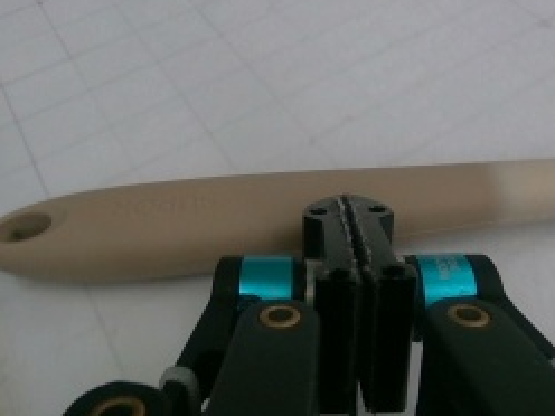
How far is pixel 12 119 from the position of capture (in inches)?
6.10

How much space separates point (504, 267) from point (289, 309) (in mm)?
67

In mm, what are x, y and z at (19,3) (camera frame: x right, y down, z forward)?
(-99, -79, 191)

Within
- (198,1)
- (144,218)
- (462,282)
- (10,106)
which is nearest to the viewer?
(462,282)

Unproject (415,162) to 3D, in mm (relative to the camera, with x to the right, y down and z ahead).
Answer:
(38, -13, 134)

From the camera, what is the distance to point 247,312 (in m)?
0.068

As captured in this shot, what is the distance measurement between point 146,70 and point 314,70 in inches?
2.19

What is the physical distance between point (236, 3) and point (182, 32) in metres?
0.024

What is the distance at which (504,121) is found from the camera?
140 millimetres

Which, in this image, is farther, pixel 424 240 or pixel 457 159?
pixel 457 159

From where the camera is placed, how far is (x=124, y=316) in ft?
0.375

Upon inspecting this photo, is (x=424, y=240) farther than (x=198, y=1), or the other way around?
(x=198, y=1)

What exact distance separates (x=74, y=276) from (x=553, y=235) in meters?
0.115

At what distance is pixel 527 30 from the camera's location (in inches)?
6.36

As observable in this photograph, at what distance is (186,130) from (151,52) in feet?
0.134

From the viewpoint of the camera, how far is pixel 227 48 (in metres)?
0.167

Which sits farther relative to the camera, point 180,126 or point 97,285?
point 180,126

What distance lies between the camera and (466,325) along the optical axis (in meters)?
0.064

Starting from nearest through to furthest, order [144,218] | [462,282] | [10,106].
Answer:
1. [462,282]
2. [144,218]
3. [10,106]

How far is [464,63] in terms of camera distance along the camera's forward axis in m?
0.154

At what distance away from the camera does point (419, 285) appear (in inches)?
3.02

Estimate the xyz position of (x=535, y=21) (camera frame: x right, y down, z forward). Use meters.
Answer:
(0.088, -0.064, 0.164)

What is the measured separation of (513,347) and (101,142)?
12.5 cm
